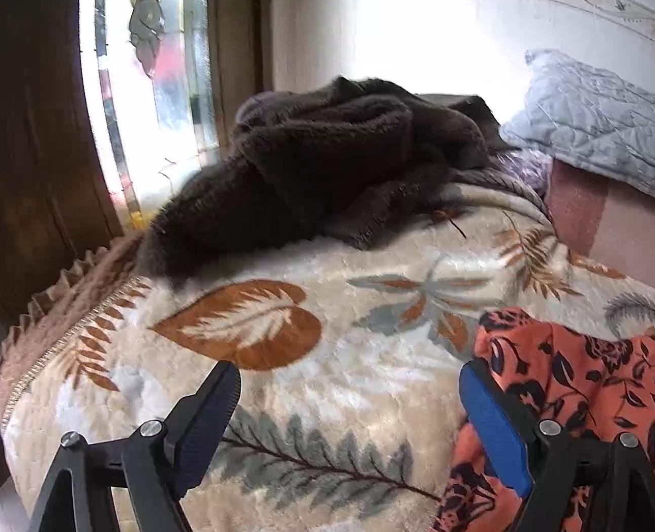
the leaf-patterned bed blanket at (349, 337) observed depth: 0.268 meters
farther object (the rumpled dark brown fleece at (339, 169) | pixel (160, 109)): Pixel (160, 109)
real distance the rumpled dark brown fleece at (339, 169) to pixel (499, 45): 0.624 meters
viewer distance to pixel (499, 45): 0.545 meters
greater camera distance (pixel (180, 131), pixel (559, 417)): Pixel (180, 131)
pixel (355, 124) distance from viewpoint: 0.363 meters
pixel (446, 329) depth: 0.267 meters
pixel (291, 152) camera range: 0.328 meters
